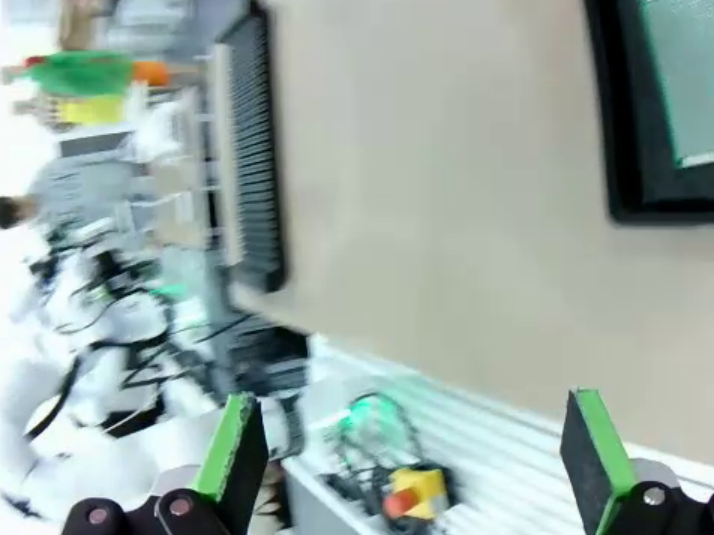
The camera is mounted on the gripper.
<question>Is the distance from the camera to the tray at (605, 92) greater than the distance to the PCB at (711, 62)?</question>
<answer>yes</answer>
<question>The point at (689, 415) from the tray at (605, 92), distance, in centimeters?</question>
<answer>Approximately 23.1 centimeters.</answer>
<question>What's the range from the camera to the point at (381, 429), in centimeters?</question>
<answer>The depth is 97.1 centimeters.</answer>
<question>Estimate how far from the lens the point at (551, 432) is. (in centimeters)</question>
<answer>The depth is 62.2 centimeters.</answer>
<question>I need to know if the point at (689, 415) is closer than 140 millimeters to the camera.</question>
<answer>no</answer>
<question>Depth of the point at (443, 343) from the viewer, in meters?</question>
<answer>Roughly 0.551 meters.</answer>
